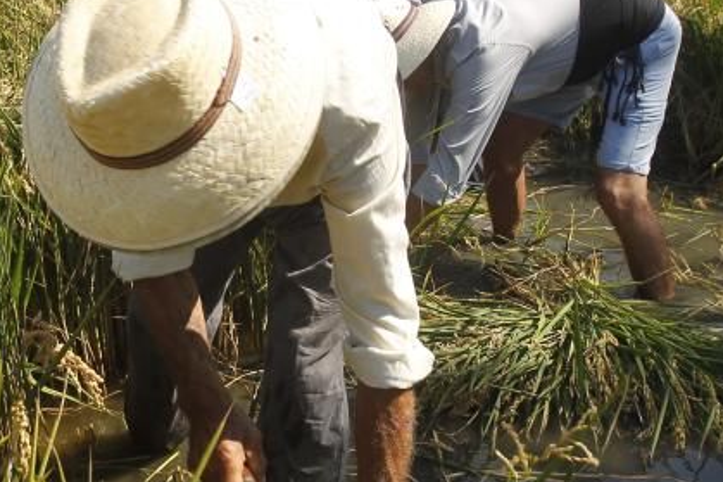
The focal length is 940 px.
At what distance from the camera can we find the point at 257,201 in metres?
1.36

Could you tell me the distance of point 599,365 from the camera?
2.81 metres

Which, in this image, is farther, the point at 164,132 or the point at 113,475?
the point at 113,475

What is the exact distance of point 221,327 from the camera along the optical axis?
2.99 metres

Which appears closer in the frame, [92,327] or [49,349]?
[49,349]

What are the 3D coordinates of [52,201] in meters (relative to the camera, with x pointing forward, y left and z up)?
(1.42, 0.48, 0.06)

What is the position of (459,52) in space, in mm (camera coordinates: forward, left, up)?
(2551, -251, 500)

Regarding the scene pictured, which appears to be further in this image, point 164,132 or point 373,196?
point 373,196

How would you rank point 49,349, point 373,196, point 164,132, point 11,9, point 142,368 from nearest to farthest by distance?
point 164,132 → point 373,196 → point 49,349 → point 142,368 → point 11,9

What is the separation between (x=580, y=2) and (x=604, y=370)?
1.13 m

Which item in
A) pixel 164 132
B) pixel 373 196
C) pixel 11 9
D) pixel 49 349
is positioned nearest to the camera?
pixel 164 132

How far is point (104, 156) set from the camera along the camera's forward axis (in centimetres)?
128

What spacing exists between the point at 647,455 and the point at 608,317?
414 mm

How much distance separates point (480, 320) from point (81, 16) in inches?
76.6

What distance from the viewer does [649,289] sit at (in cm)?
360

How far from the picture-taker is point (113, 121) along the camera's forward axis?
1.17 metres

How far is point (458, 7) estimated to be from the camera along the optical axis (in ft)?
8.49

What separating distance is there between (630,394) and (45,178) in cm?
196

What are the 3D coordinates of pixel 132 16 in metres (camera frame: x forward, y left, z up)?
(1.21, 0.31, 0.30)

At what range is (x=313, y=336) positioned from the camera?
6.75 ft

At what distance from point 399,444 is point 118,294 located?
1541 mm

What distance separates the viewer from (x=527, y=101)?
3.38 meters

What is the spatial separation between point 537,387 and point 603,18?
1.20 metres
